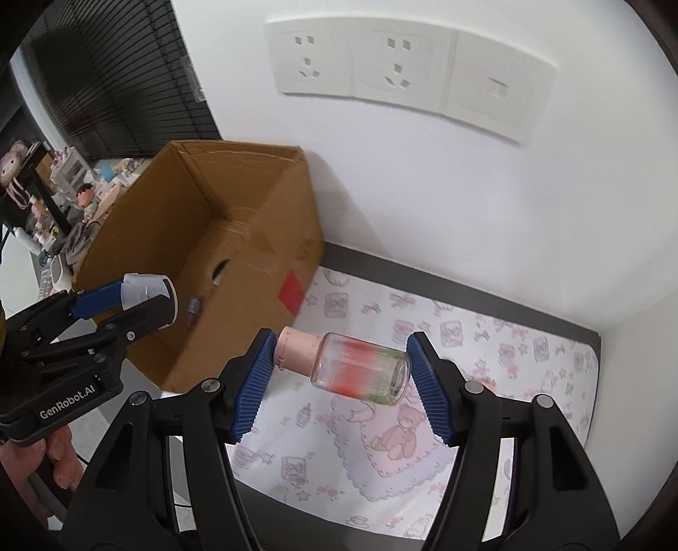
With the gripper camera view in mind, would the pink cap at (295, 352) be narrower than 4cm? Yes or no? Yes.
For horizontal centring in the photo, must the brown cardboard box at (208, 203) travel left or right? Right.
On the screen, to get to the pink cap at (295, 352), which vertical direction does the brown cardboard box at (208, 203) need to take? Down.
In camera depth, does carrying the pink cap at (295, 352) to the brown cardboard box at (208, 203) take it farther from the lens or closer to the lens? Farther.
